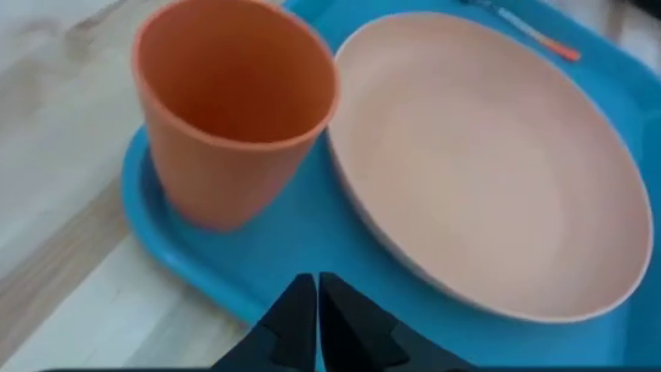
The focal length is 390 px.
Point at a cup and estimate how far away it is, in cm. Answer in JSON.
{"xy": [234, 66], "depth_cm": 18.9}
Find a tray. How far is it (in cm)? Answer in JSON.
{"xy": [309, 235], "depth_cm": 24.9}
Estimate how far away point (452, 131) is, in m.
0.323
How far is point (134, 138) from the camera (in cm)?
22.5
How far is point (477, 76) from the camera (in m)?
0.339
